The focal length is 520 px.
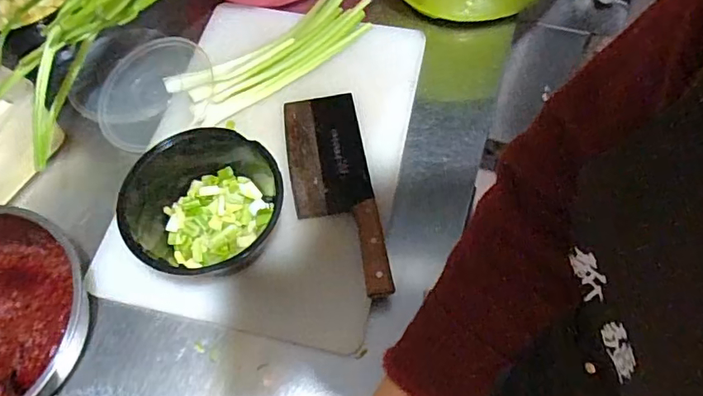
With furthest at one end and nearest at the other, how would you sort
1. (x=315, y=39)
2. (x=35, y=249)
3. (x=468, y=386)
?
(x=315, y=39) > (x=35, y=249) > (x=468, y=386)

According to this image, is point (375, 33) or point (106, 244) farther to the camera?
point (375, 33)

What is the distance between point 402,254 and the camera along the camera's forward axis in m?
0.703

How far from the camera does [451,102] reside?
2.392 ft

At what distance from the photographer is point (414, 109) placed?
28.00 inches

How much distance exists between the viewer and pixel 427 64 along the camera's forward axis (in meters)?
0.748

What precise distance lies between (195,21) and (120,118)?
0.651 feet

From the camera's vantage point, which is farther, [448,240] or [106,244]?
[448,240]

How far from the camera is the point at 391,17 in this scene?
0.802 metres

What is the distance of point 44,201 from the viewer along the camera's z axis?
66.6cm

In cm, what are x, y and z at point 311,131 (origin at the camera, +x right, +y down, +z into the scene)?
(-5.3, -8.7, 67.7)

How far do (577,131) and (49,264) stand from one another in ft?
1.945

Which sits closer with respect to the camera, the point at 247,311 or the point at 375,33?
the point at 247,311

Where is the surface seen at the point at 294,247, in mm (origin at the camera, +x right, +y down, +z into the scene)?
(-67, 58, 602)

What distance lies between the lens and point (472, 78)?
0.761 meters

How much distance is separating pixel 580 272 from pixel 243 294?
0.386 m

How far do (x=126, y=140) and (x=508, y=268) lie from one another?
1.816 ft

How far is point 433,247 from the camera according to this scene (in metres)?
0.701

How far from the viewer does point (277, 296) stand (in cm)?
58.9

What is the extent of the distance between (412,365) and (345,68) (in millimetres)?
474

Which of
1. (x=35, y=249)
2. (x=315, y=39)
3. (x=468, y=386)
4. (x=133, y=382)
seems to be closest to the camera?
(x=468, y=386)

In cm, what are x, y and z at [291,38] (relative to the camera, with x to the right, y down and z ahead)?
(-8.8, -23.2, 74.6)

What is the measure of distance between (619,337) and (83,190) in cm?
66.8
